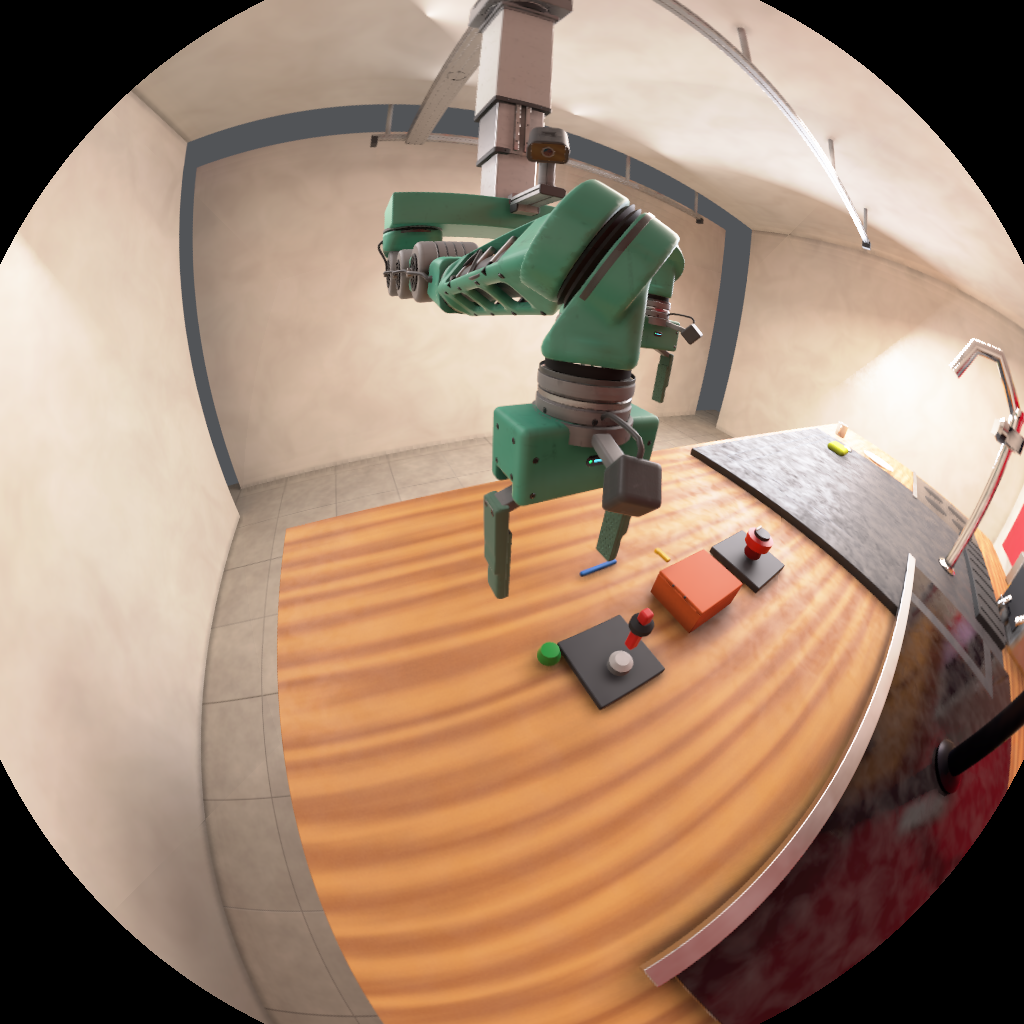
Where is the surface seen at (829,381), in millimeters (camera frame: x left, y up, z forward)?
(-3291, 1353, 2277)

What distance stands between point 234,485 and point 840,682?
141.28 inches

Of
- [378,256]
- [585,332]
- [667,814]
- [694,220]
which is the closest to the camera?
[585,332]

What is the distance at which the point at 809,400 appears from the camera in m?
2.571

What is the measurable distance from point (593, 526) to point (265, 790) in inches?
56.28

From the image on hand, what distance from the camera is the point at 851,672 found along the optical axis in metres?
0.309

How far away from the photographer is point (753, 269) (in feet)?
8.427

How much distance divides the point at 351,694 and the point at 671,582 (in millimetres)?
431

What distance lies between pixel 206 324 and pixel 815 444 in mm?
3721

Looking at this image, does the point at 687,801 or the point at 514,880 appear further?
the point at 687,801

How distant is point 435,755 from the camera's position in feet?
0.918

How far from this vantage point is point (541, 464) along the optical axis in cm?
20.0

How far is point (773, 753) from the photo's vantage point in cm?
25.0

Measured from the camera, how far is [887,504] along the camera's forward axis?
72.7 cm

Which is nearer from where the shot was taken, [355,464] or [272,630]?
[272,630]

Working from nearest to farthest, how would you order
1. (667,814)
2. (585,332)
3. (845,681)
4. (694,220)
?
(585,332) < (667,814) < (845,681) < (694,220)

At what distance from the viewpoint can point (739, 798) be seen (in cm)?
21.7

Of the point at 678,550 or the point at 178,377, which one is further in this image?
the point at 178,377

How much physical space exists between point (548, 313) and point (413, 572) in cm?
39.7

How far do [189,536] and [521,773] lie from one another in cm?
193.4

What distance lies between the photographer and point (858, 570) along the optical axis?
1.533ft

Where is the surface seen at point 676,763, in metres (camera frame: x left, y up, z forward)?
(-0.176, -0.268, 0.267)

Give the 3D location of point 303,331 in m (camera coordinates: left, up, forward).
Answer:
(1.494, 1.293, 1.901)
